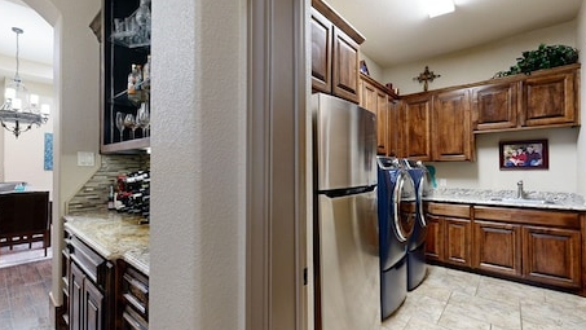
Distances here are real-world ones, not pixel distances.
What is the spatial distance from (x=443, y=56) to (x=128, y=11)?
13.1 feet

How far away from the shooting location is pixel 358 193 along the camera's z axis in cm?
186

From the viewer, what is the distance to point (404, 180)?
8.98 ft

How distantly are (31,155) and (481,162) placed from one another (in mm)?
8694

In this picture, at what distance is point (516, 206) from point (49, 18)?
462 cm

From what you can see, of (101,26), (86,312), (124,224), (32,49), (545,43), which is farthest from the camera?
(32,49)

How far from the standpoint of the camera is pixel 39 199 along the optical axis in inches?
136

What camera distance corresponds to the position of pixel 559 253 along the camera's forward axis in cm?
308

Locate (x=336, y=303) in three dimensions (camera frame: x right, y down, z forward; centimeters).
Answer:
(23, 76, 164)

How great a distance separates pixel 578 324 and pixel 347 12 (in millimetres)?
3266

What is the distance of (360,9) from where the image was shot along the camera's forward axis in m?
3.06

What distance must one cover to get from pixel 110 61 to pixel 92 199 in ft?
3.56

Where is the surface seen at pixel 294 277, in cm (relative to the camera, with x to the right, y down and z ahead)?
(0, 32, 85)

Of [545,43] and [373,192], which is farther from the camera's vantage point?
[545,43]

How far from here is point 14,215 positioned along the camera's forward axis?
3.28 m

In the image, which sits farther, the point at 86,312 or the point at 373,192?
the point at 373,192

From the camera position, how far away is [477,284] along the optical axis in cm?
324

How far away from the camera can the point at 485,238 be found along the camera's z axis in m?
3.43

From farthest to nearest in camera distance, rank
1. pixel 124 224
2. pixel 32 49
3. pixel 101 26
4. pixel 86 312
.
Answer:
pixel 32 49 > pixel 101 26 > pixel 124 224 > pixel 86 312

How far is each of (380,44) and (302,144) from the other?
357 cm

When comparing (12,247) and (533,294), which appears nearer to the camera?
(533,294)

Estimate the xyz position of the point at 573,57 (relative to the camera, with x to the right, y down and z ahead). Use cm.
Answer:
(284, -110, 337)

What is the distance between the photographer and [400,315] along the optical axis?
252 cm
